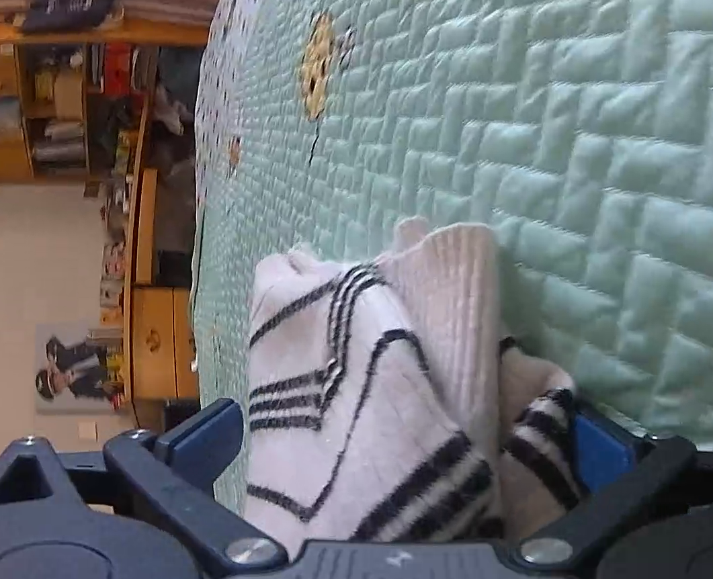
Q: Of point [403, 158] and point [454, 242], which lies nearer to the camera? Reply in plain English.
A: Point [454, 242] is the nearer one.
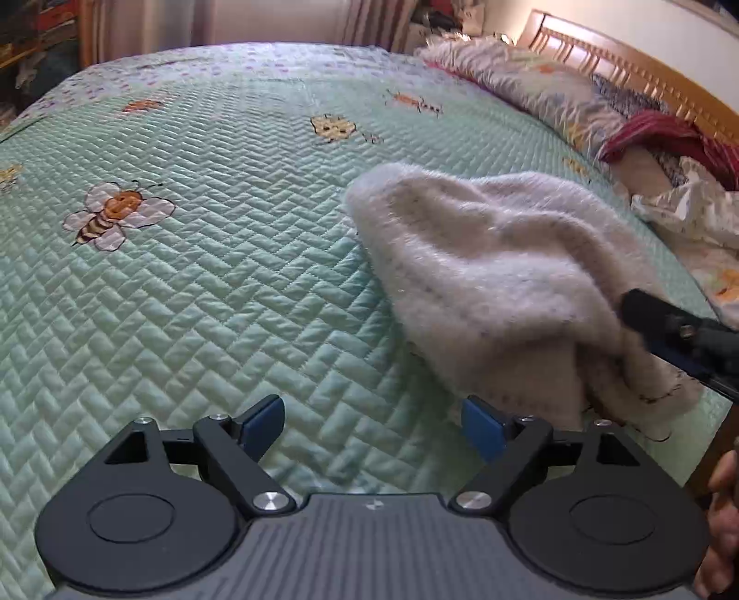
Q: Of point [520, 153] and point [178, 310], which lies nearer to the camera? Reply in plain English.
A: Point [178, 310] is the nearer one.
